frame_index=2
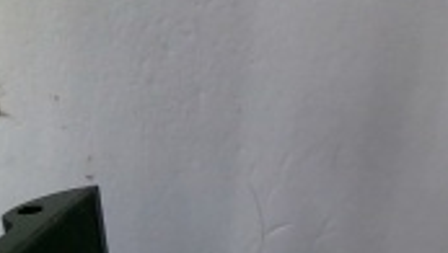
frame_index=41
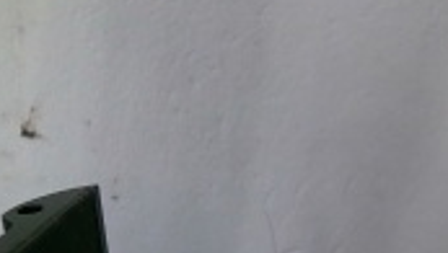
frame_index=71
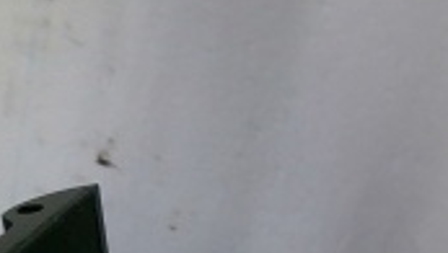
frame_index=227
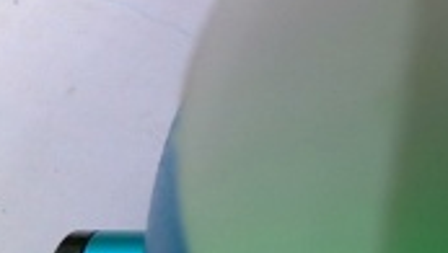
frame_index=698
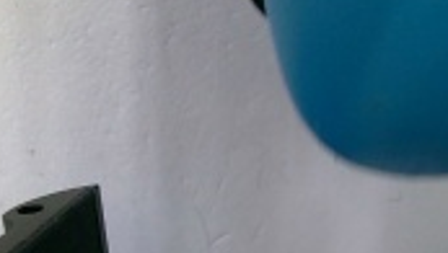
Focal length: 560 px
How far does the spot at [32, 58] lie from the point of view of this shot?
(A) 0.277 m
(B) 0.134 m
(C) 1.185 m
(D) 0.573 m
A

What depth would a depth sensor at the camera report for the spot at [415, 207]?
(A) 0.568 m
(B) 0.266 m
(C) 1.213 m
B

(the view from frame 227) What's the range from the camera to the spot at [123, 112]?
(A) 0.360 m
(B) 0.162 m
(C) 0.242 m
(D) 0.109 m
C

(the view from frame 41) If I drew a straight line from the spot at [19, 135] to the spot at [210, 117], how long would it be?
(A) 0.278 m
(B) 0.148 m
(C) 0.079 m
C

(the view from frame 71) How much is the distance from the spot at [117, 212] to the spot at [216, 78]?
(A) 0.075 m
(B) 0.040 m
A

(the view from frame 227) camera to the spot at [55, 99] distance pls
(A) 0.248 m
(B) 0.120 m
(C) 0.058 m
A

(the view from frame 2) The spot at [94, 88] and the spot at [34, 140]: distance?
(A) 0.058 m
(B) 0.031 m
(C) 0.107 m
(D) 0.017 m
B

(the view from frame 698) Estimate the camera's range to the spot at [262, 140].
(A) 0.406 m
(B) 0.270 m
B

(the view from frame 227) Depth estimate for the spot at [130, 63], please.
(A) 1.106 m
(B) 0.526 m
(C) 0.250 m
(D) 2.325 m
C

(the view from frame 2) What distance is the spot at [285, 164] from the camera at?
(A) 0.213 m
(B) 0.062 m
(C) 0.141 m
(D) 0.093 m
A

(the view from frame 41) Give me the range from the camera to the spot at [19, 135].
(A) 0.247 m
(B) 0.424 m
A

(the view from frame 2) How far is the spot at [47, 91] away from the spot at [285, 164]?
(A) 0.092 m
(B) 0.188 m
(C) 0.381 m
A

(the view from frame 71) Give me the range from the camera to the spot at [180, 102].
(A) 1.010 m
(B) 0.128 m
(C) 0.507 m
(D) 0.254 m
D

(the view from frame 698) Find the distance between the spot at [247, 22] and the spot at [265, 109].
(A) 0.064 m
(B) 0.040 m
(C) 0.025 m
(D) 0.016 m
B

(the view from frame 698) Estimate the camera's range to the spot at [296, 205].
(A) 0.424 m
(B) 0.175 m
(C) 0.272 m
C

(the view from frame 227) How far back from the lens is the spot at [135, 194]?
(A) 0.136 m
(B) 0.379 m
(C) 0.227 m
C

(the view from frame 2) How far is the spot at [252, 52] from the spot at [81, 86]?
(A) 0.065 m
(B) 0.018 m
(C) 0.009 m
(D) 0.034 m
A

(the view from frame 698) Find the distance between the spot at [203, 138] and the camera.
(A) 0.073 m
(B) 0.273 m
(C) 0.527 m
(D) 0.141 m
B

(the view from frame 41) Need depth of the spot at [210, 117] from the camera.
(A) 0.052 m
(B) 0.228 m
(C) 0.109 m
B

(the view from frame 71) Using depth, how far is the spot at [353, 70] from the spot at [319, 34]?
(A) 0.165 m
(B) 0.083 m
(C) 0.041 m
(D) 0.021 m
D

